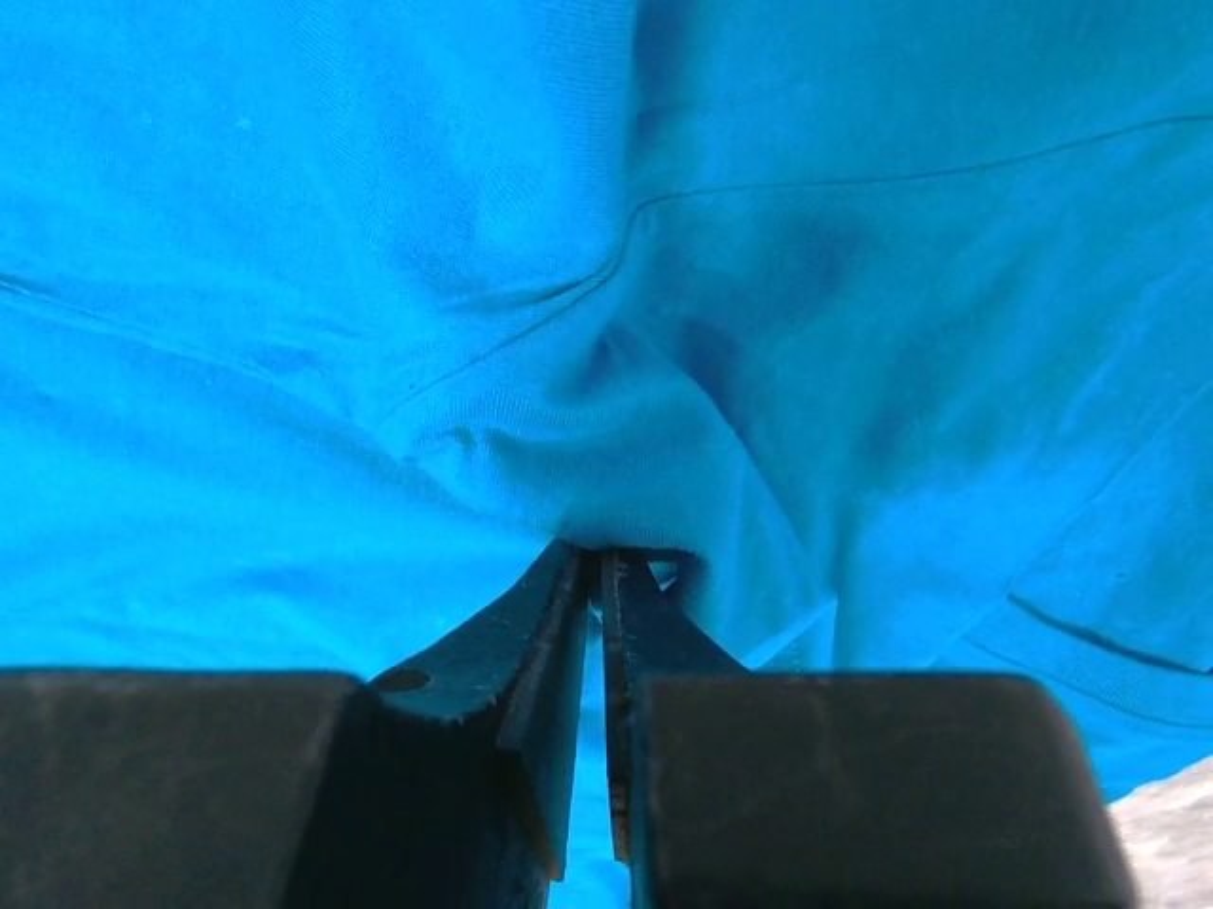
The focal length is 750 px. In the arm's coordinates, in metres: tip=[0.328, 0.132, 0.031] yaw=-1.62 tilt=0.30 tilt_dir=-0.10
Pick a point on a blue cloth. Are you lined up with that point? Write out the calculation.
Blue cloth: pixel (815, 298)
Where the gripper would land: (597, 499)
Error right in the picture ≈ 0.041 m
Error up in the picture ≈ 0.046 m
Picture right, in the arm's axes = (cos(yaw), sin(yaw)) = (cos(-1.62), sin(-1.62)) = (-0.049, -0.999)
Picture up, in the arm's axes = (-sin(yaw), cos(yaw)) = (0.999, -0.049)
Move = error right * picture right + error up * picture up = 0.041 * (-0.049, -0.999) + 0.046 * (0.999, -0.049) = (0.044, -0.043) m
Target = tip + move = (0.328, 0.132) + (0.044, -0.043) = (0.372, 0.089) m
Length of the move = sqrt(0.044^2 + (-0.043)^2) = 0.062 m
Lined up (within 0.02 m)? 0.062 >= 0.02, so no
